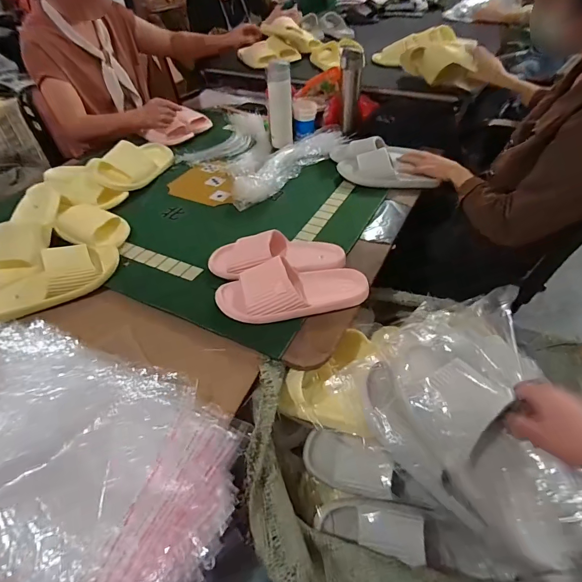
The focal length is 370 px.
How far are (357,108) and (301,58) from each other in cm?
43.3

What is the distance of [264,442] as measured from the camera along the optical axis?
0.486m

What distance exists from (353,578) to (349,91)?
3.860 ft

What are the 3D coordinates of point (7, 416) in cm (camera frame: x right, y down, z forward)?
(-37.8, 16.7, 49.4)

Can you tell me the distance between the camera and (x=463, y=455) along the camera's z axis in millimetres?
401

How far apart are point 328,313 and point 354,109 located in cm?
83.6

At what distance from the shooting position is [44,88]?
1.120 meters

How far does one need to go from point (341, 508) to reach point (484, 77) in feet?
3.856

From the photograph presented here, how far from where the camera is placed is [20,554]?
351 mm

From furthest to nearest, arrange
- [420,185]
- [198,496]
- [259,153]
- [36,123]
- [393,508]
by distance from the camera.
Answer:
[36,123], [259,153], [420,185], [393,508], [198,496]

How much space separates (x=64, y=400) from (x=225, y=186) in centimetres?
64.5

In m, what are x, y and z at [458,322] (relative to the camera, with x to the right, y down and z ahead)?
(0.245, 0.045, 0.541)

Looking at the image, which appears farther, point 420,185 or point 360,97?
point 360,97

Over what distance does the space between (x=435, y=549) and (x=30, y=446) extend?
51.8 centimetres

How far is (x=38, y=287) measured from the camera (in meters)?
0.716

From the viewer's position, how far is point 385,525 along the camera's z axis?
46.4cm

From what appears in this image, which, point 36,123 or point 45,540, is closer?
point 45,540

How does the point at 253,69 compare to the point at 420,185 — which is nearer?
the point at 420,185

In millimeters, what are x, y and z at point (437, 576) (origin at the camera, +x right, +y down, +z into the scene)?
(166, 321, 418)

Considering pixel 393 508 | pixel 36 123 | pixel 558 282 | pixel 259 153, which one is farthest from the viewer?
pixel 558 282

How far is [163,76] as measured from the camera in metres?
1.912

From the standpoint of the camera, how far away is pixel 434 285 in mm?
1017

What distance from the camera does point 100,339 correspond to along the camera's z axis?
1.951 feet
